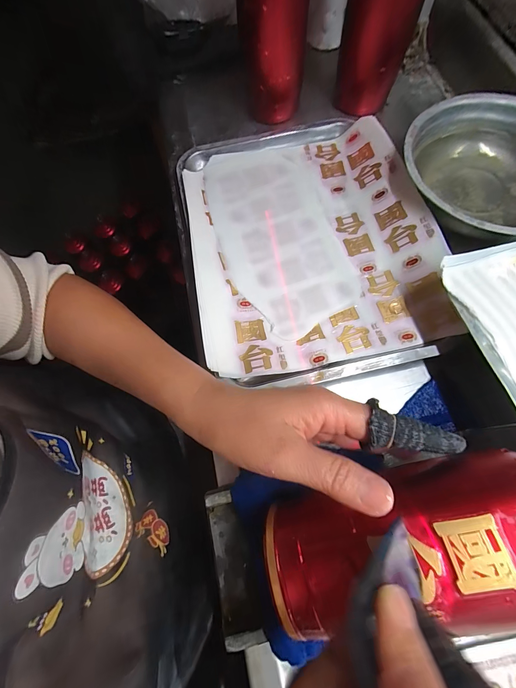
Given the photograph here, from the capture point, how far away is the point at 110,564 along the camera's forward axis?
213 mm

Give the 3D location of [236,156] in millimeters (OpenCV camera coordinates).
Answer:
(-29, -254, 406)

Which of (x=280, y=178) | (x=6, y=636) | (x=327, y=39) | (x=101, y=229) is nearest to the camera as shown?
(x=6, y=636)

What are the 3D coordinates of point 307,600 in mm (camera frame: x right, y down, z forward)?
(29, 152, 173)

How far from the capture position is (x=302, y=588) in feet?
0.58

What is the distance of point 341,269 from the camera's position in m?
0.34

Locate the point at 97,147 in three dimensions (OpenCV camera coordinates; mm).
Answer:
(-692, -846, 1283)

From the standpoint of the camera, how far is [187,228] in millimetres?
364

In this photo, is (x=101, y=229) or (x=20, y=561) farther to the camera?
(x=101, y=229)

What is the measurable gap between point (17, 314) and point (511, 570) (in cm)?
34.7

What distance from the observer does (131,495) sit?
26.6cm

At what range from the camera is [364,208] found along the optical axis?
369 millimetres

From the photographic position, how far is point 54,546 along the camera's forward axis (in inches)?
6.50

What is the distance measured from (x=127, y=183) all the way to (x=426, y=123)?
4.890 ft

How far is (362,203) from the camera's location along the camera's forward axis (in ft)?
1.22

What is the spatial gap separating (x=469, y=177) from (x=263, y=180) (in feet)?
0.85

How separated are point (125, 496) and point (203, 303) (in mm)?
197

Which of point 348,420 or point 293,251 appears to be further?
point 293,251

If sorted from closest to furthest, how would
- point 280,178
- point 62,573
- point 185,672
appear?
point 62,573
point 185,672
point 280,178

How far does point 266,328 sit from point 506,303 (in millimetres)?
220

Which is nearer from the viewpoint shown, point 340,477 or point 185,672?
point 340,477

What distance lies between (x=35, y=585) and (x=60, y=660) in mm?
46

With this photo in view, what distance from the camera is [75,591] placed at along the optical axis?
174 millimetres
